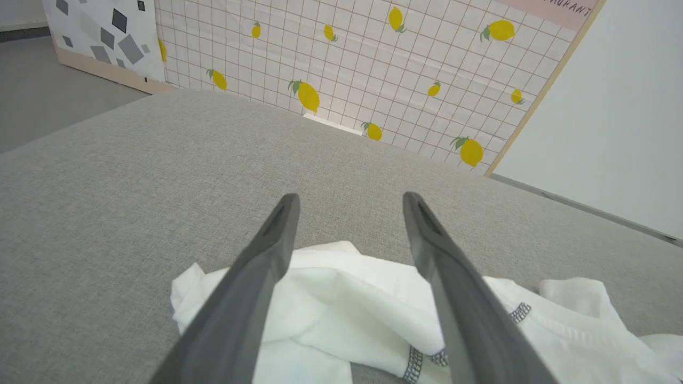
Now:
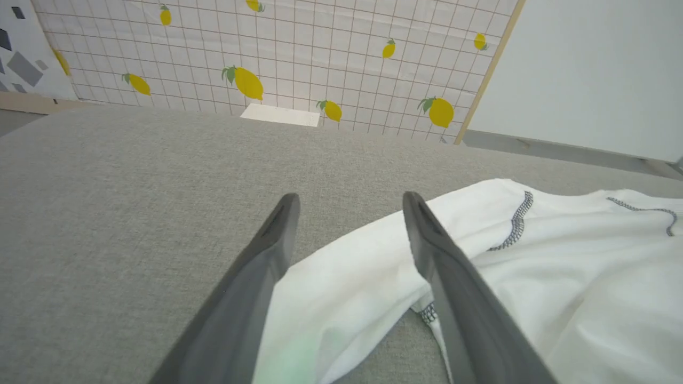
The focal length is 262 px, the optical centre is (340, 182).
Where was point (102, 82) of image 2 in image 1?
[189, 72]
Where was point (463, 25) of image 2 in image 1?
[503, 80]
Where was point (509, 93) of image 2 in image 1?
[539, 147]
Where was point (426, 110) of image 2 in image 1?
[457, 147]
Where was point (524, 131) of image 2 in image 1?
[549, 186]
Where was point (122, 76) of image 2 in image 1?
[208, 70]
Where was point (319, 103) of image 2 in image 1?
[363, 124]
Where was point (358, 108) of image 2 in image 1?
[397, 134]
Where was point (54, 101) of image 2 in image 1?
[145, 79]
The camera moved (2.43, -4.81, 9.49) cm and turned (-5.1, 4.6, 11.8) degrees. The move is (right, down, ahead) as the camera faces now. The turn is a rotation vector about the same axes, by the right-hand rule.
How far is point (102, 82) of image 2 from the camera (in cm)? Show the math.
Same point in image 1: (189, 72)
Lens distortion: too large to triangulate
Estimated depth ~ 78.1 cm
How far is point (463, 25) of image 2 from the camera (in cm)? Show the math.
Same point in image 1: (503, 80)
Lens distortion: small
With the camera's turn undone = (503, 80) rotated by (5.1, -4.6, -11.8) degrees = (455, 28)
Disparity in x = 455 - 463 = -8 px, too small to triangulate
Estimated depth ~ 65.8 cm
